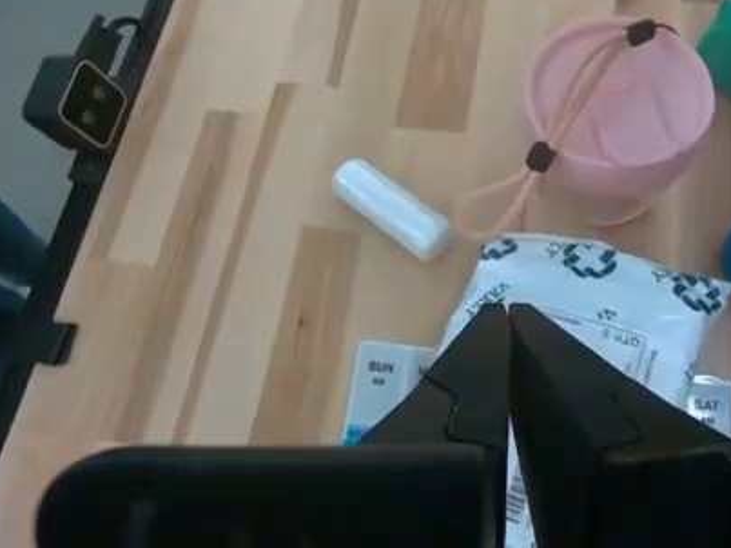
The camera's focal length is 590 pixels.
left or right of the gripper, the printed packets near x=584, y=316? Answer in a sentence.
With respect to the fingers, the printed packets near x=584, y=316 is located on the right.
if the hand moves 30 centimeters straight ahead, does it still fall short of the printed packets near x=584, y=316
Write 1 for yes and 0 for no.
0
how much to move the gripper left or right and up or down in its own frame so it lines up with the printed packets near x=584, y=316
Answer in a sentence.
To center the printed packets near x=584, y=316 on the tool axis, the gripper moves 4.7 centimeters to the right and 7.0 centimeters down.
